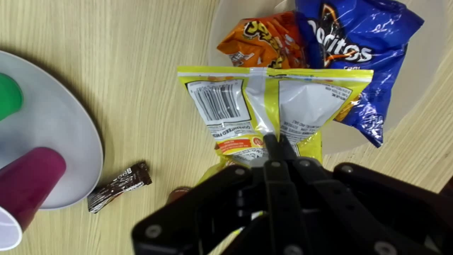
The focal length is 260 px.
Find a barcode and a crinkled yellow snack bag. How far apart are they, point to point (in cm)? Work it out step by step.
Barcode: pixel (216, 98), depth ≈ 16.0 cm
Crinkled yellow snack bag: pixel (255, 101), depth ≈ 15.6 cm
Difference in the image plane ≈ 2.4 cm
Depth difference = 16.0 - 15.6 = 0.4 cm
Total distance = sqrt(difference in the image plane^2 + depth difference^2) = sqrt(2.4^2 + 0.4^2) = 2.4 cm
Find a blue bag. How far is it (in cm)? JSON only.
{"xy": [357, 32], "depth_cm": 21.8}
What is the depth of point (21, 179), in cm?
32.5
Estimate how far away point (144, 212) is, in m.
0.44
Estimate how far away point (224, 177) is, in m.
0.12
